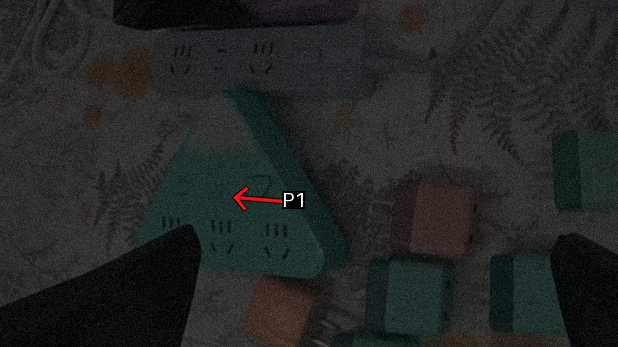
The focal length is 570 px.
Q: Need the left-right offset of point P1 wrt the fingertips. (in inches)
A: 3.6 to the left
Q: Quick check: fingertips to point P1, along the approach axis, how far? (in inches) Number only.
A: 5.4
